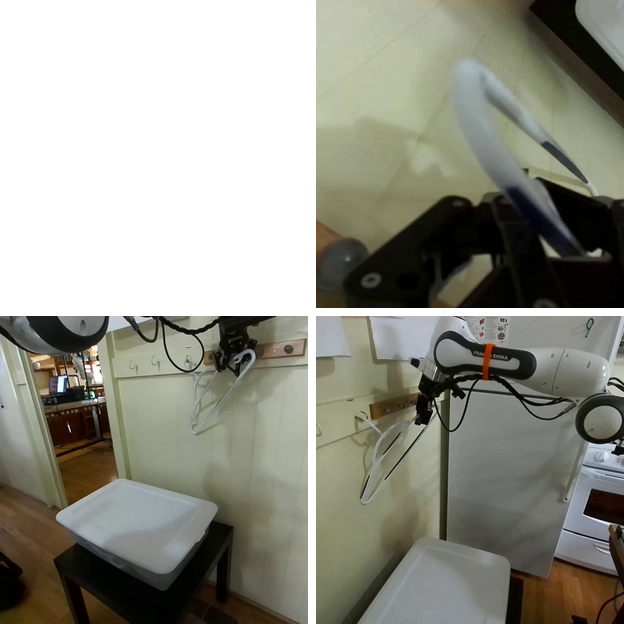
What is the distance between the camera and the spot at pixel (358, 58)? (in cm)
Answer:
31.3
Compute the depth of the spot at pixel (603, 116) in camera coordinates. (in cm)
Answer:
72.9
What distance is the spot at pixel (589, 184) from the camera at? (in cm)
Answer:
48.6
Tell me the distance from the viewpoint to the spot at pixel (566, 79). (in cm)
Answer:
71.2
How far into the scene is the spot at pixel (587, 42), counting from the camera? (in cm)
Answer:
65.7
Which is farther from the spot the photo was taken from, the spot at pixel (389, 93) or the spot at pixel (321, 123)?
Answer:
spot at pixel (389, 93)
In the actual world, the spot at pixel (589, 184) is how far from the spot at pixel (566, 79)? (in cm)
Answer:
31.5
